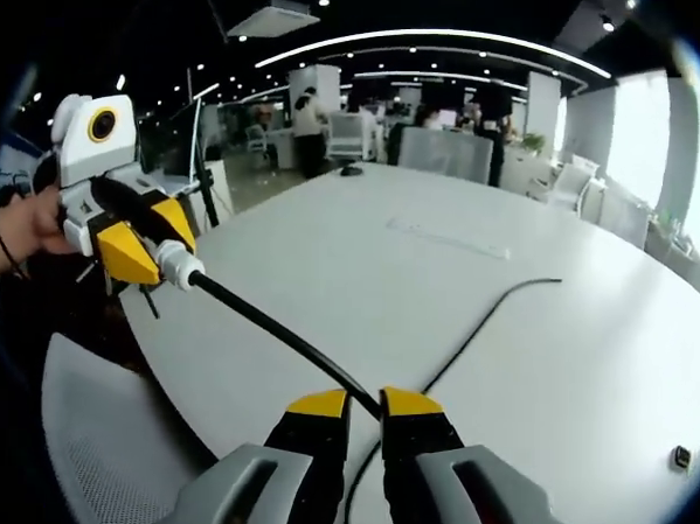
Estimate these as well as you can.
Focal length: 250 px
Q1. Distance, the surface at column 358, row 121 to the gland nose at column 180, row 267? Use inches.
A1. Roughly 111.3 in in a straight line.

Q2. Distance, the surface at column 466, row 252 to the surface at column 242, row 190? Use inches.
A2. Roughly 138.6 in in a straight line.

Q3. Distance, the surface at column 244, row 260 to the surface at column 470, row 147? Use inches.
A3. Roughly 40.5 in in a straight line.

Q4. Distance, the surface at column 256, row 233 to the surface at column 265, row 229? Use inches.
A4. Roughly 1.2 in in a straight line.

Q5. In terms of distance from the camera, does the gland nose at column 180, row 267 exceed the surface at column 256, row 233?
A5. no

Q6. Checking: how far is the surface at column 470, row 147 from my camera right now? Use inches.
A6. It's about 37.1 in away.

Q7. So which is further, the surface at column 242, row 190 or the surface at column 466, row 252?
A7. the surface at column 242, row 190

